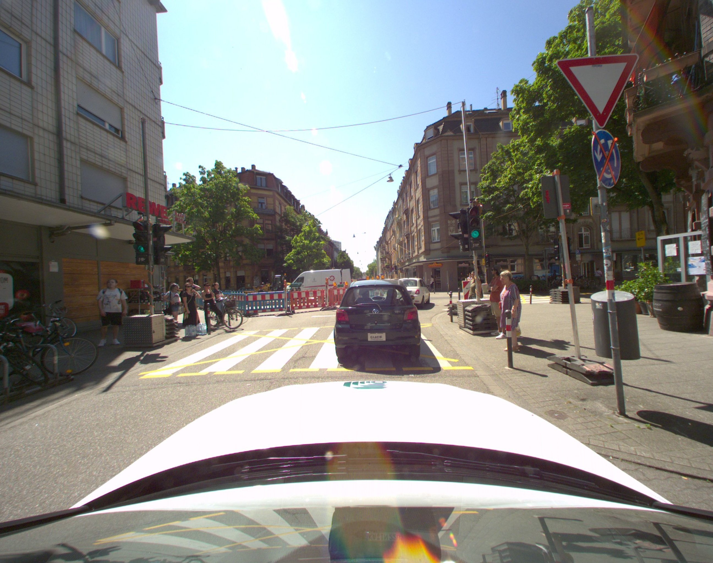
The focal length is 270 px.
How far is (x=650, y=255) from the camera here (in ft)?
24.1

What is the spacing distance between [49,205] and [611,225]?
127 feet

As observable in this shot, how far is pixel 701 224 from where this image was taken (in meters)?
5.11

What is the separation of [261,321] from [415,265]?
2526 cm

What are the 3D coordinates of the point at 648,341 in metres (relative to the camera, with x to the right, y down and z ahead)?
(5.35, 1.13, 4.97)

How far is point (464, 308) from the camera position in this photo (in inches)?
283

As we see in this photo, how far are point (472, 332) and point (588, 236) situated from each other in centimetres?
2918

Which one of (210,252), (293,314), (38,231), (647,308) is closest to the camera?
(647,308)

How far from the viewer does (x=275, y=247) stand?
39.9 metres

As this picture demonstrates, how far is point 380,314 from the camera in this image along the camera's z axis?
4662 millimetres

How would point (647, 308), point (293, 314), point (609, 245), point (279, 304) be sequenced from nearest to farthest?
point (647, 308) → point (293, 314) → point (279, 304) → point (609, 245)

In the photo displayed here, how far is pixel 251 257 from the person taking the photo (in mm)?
32686

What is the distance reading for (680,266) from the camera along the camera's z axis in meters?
6.73

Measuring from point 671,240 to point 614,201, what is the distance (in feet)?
28.8

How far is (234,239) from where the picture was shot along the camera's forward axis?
34.5 metres

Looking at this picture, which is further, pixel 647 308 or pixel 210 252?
pixel 210 252

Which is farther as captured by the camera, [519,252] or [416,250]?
[416,250]

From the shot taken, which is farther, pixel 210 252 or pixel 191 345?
pixel 210 252

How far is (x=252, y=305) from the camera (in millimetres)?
18533

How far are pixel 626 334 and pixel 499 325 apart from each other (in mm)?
3204

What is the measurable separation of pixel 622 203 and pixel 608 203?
3.35 feet

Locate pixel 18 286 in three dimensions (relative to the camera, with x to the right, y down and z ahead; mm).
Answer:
(-9596, 189, 7450)

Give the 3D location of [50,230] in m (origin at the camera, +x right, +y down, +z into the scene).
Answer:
(-9.63, -1.50, 8.27)
